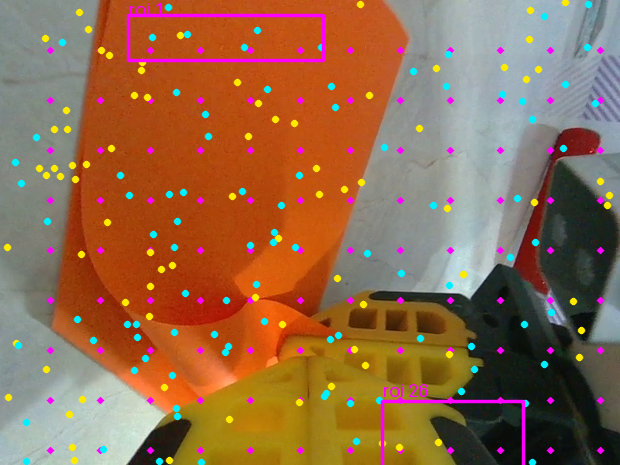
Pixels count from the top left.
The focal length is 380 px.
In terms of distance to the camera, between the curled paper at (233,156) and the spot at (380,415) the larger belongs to the curled paper at (233,156).
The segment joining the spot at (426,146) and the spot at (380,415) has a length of 145 mm.
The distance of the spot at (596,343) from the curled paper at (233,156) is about 113 mm.
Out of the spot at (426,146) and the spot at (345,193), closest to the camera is the spot at (345,193).
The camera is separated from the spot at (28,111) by 67 mm.
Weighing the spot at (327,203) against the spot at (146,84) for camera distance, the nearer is the spot at (146,84).
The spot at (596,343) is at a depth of 104 mm.
